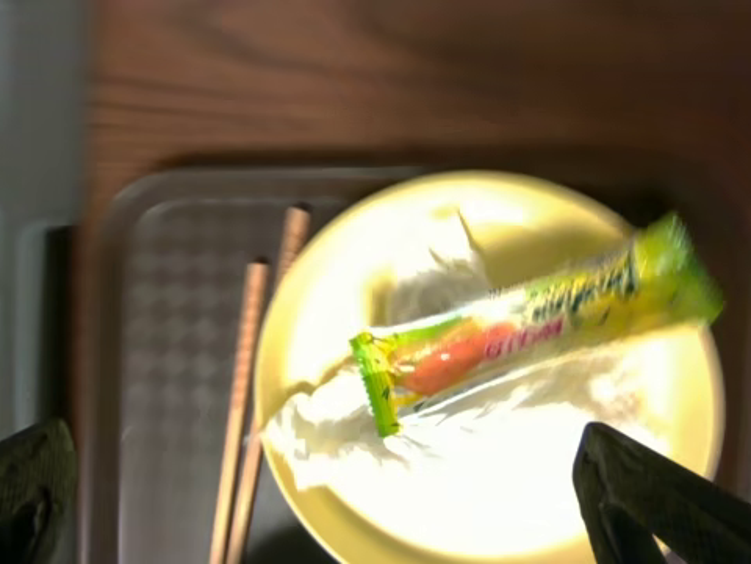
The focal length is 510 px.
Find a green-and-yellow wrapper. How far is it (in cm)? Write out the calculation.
Location: (643, 289)
Edges: (364, 383), (699, 265)
Apparent size = √((699 - 364)² + (383 - 265)²) = 355 px
True size ≈ 13.4 cm
Depth = focal length · true size / apparent size = 510 · 13.4 / 355 = 19.3 cm
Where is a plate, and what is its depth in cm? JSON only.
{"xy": [538, 226], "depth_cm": 21.2}
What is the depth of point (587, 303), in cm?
19.3
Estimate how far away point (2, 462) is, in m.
0.08
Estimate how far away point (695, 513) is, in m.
0.07
